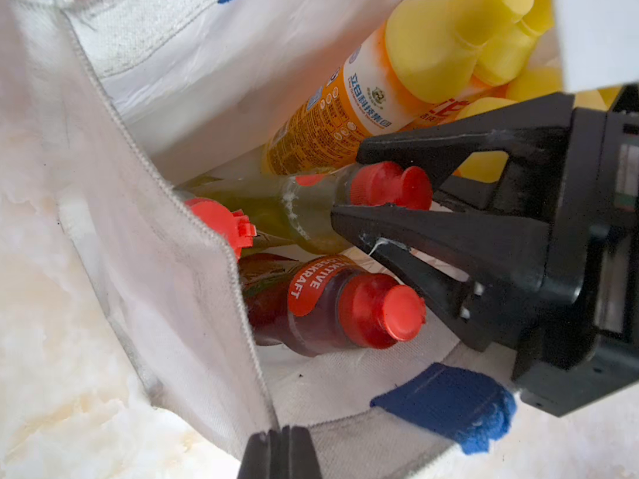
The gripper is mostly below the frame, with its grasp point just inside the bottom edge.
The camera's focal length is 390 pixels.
I need the approach-axis distance from the fingertips to the red bottle at <289, 317>.
Answer: 0.093m.
How far do I need to slide sideways to line up with the red bottle at <289, 317>?
Answer: Right: 0.009m.
